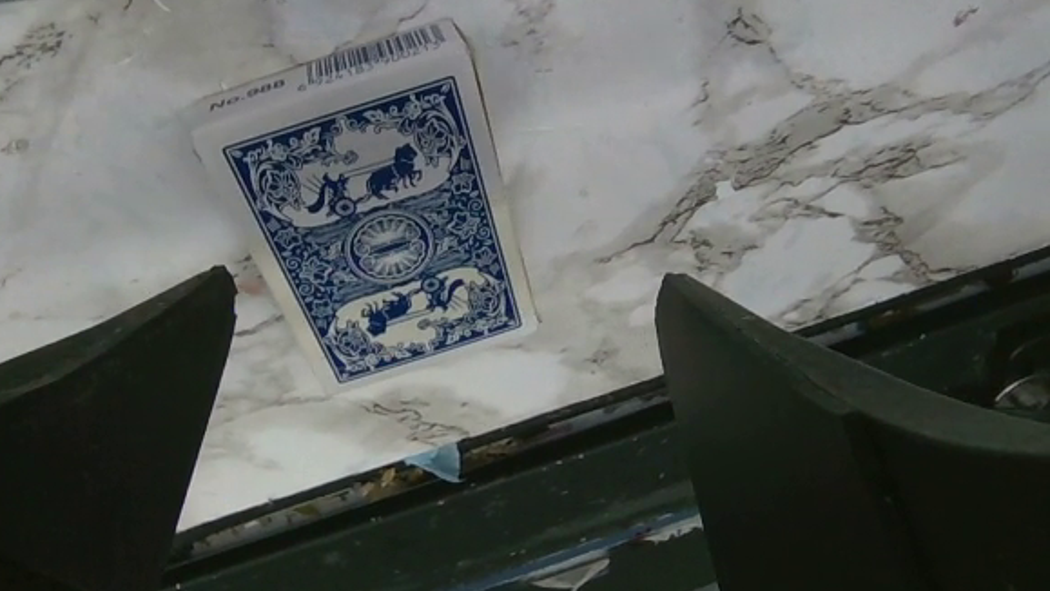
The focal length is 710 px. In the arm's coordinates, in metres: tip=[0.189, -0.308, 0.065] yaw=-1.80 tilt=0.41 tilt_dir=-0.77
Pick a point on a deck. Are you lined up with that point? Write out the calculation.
Deck: pixel (379, 220)
Going straight down, the gripper lands at: (419, 209)
Error right in the image ≈ -0.011 m
Error up in the image ≈ -0.002 m
Image right, in the arm's axes = (cos(yaw), sin(yaw)) = (cos(-1.80), sin(-1.80)) = (-0.227, -0.974)
Image up, in the arm's axes = (-sin(yaw), cos(yaw)) = (0.974, -0.227)
Move = error right * image right + error up * image up = -0.011 * (-0.227, -0.974) + (-0.002) * (0.974, -0.227) = (0.001, 0.011) m
Goal = tip + move = (0.189, -0.308) + (0.001, 0.011) = (0.190, -0.297) m
Length of the move = sqrt(0.001^2 + 0.011^2) = 0.011 m
Lined up (within 0.02 m)? 0.011 < 0.02, so yes
